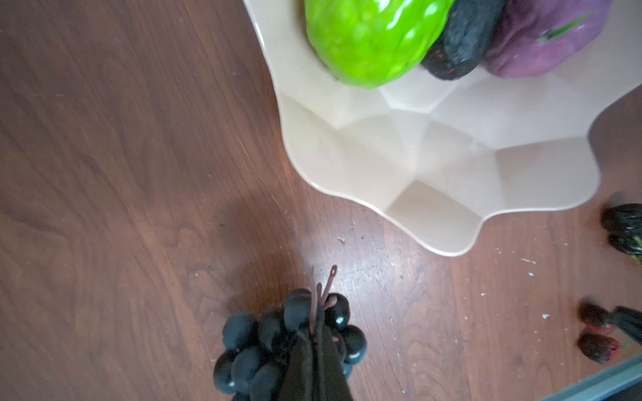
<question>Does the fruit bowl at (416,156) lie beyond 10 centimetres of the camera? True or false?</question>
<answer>True.</answer>
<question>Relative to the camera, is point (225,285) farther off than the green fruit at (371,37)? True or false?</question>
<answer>True.</answer>
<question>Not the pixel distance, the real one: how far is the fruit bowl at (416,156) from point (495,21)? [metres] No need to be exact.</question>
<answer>~0.09 metres.</answer>
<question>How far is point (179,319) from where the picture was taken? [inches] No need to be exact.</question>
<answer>~7 inches.</answer>
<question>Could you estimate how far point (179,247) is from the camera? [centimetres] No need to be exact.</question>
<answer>~18 centimetres.</answer>
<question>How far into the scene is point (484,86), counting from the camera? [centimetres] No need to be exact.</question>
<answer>~17 centimetres.</answer>
